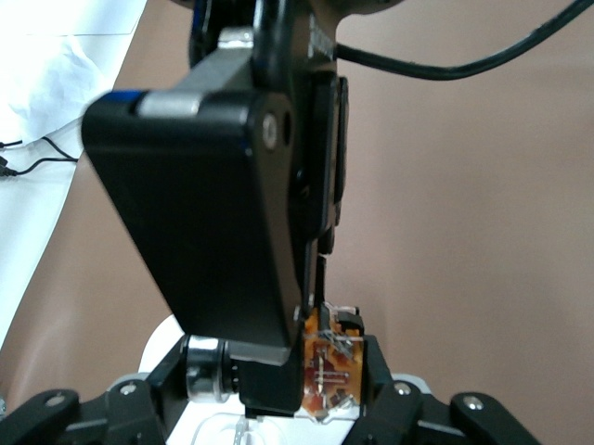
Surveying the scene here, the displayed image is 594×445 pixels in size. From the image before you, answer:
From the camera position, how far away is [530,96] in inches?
24.39

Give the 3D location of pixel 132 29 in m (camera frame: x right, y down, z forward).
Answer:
(-0.397, -0.468, 0.845)

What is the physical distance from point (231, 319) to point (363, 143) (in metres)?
0.580

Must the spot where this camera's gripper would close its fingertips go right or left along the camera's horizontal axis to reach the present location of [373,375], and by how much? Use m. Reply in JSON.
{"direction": "right", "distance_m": 0.035}

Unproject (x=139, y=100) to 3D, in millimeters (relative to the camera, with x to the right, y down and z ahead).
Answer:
(-27, -22, 61)

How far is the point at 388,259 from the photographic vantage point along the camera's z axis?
0.535 meters

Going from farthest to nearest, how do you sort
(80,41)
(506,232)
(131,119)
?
(80,41)
(506,232)
(131,119)

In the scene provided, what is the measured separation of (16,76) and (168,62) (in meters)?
0.345

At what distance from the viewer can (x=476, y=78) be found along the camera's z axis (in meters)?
0.651

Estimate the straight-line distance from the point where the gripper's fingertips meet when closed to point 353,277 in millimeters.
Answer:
377

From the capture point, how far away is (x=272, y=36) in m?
0.080

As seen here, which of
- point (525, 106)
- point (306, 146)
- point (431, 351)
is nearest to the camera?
point (306, 146)

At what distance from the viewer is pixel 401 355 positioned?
1.571ft

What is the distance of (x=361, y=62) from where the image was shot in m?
0.167

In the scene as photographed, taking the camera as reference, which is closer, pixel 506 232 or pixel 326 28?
pixel 326 28

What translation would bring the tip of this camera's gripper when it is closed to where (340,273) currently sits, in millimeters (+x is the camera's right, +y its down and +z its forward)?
(70, 7, 371)

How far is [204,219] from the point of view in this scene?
65 millimetres

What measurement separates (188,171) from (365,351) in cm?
10.1

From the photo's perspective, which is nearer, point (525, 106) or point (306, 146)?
point (306, 146)

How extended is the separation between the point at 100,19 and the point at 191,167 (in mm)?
1066

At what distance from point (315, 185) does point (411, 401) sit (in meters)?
0.070

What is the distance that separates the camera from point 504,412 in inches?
3.95

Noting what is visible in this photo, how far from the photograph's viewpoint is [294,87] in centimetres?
8.6

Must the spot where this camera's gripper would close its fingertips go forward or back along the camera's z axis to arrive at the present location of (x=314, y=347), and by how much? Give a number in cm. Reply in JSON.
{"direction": "back", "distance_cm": 4.5}

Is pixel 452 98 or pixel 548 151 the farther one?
pixel 452 98

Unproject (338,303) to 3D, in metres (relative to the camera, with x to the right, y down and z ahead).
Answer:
(0.055, 0.111, 0.518)

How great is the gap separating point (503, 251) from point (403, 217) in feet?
0.490
